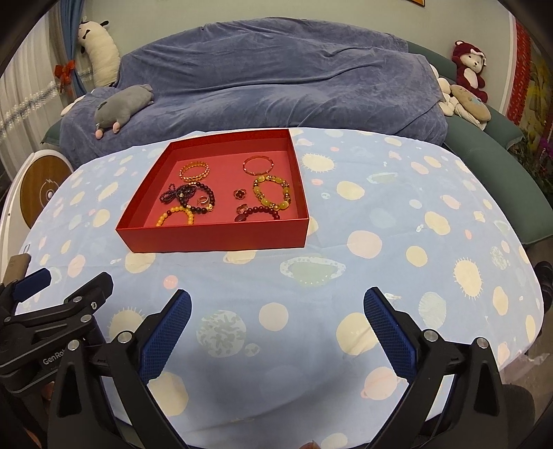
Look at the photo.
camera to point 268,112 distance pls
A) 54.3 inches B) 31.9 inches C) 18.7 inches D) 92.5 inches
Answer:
B
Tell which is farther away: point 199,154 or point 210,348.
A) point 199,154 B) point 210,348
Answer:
A
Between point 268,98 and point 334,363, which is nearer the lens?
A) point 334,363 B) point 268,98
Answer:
A
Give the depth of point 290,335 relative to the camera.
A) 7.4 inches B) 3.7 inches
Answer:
A
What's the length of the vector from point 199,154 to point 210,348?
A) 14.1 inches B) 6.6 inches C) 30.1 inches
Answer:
A
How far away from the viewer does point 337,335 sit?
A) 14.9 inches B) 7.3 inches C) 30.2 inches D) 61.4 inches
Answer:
B
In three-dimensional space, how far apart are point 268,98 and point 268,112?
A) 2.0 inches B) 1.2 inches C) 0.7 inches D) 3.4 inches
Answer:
D
